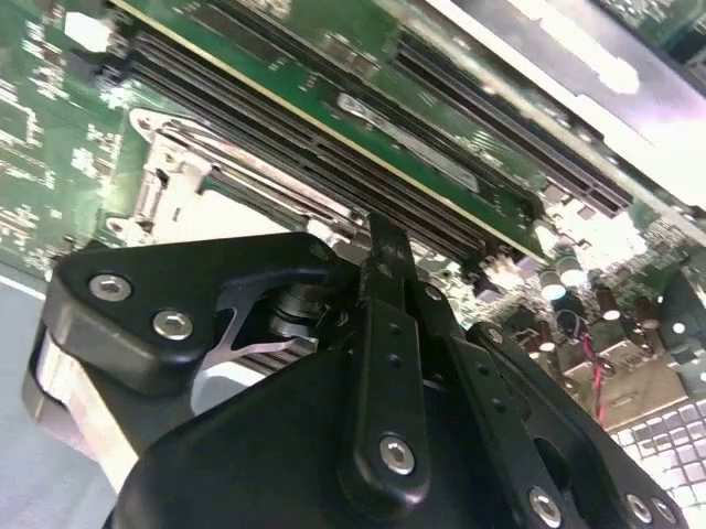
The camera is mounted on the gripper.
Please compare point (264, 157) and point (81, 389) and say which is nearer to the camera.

Point (81, 389).

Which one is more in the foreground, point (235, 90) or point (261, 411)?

Point (261, 411).

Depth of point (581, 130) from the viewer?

13.2cm.

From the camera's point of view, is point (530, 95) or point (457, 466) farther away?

Point (530, 95).

